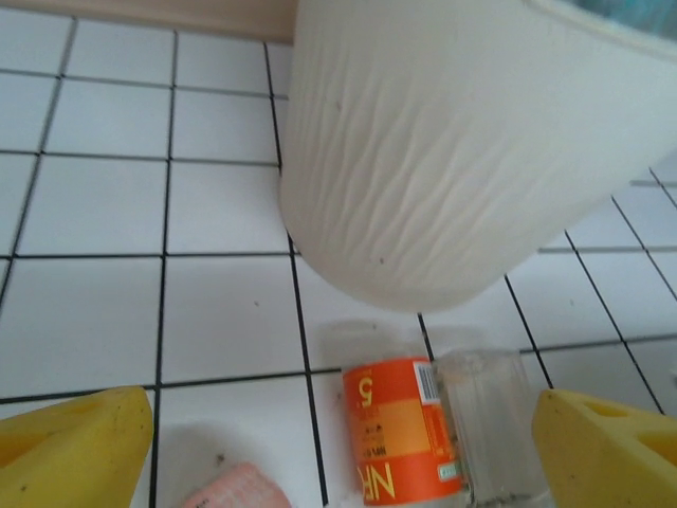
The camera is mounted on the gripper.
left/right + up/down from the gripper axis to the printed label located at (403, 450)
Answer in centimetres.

Move 3.5 cm to the right and 12.5 cm down.

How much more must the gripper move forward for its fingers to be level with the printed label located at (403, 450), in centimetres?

About 8.9 cm along the axis.

